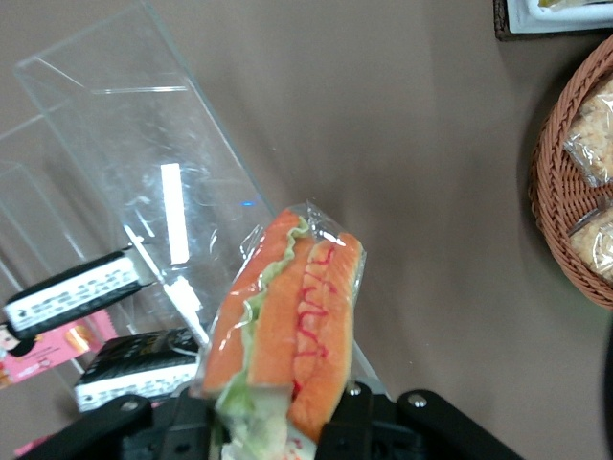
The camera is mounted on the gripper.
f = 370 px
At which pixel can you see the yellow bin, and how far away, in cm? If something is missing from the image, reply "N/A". N/A
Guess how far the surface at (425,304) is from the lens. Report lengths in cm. 39.4
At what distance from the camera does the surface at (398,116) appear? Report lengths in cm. 36.9
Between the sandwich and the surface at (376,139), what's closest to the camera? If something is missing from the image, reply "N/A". sandwich
